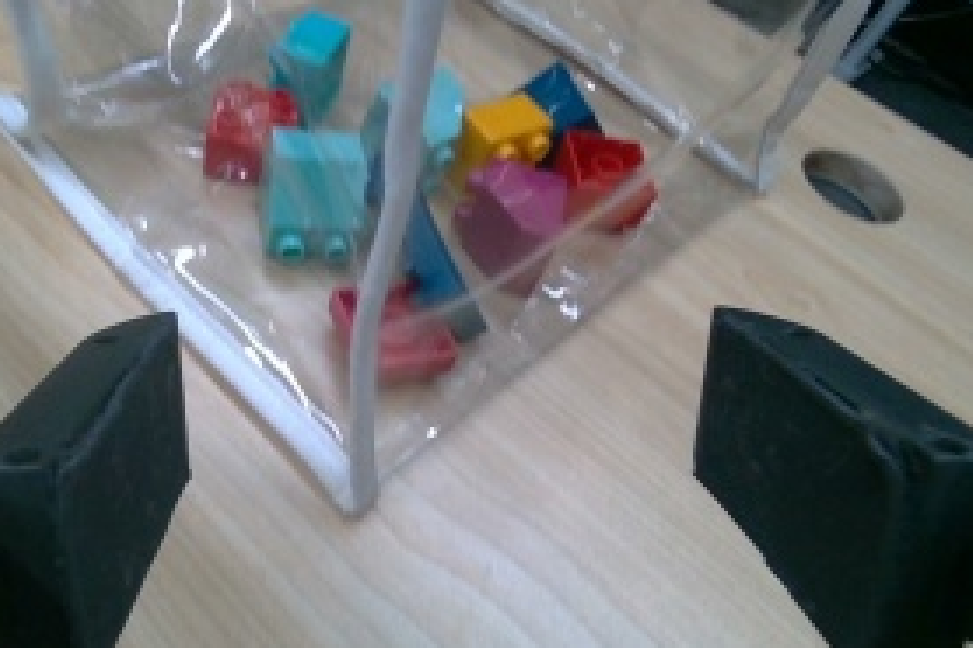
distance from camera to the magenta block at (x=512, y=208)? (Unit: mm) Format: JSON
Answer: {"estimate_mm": 265}
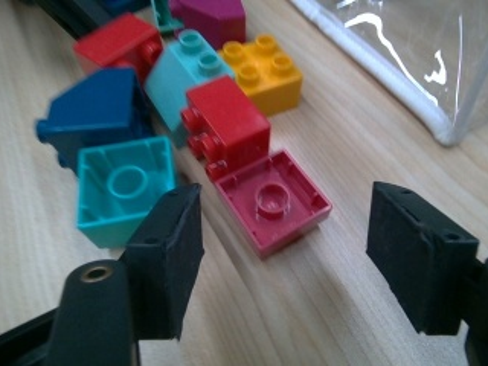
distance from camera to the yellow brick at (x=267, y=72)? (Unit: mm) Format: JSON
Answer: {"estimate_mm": 150}
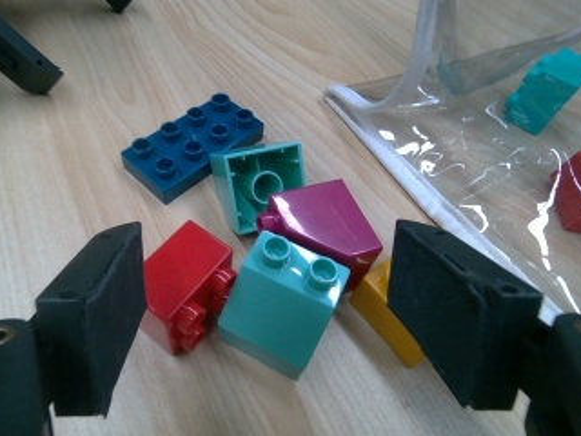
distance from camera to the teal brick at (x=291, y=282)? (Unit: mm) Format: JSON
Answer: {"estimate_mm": 121}
